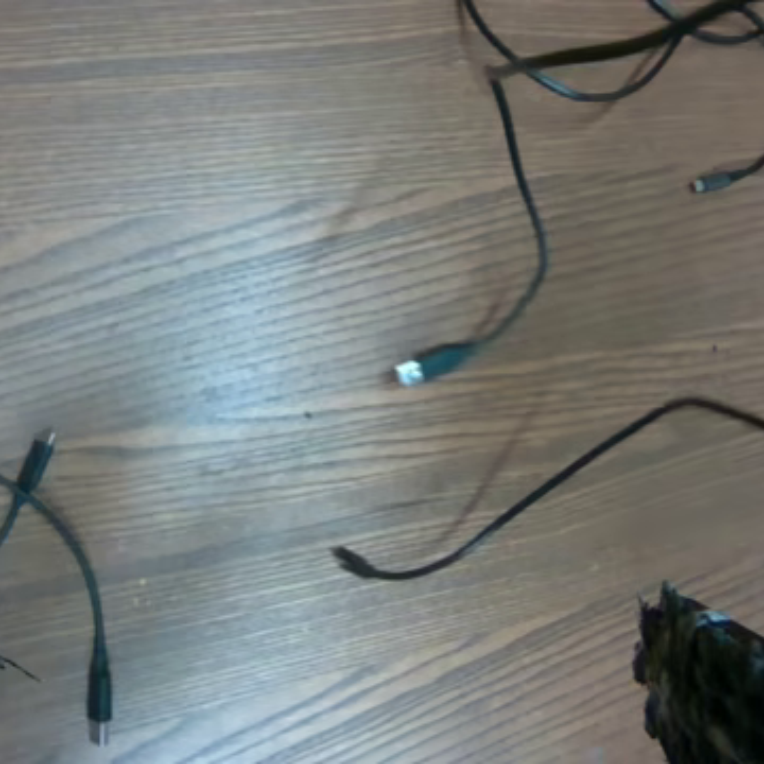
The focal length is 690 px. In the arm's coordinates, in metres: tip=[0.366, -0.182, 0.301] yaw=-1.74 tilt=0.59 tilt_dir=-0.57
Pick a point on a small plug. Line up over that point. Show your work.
Small plug: at (442, 359)
Where the gripper would land: (181, 484)
Gap right in the image ≈ 0.158 m
Gap up in the image ≈ 0.077 m
Image right, in the arm's axes = (cos(yaw), sin(yaw)) = (cos(-1.74), sin(-1.74)) = (-0.168, -0.986)
Image up, in the arm's axes = (-sin(yaw), cos(yaw)) = (0.986, -0.168)
Move = gap right · image right + gap up · image up = 0.158 · (-0.168, -0.986) + 0.077 · (0.986, -0.168) = (0.049, -0.169) m
Goal = tip + move = (0.366, -0.182) + (0.049, -0.169) = (0.415, -0.351) m
Distance to move = √(0.049² + (-0.169)²) = 0.176 m
Lined up to begin with (within 0.02 m)? 0.176 ≥ 0.02, so no
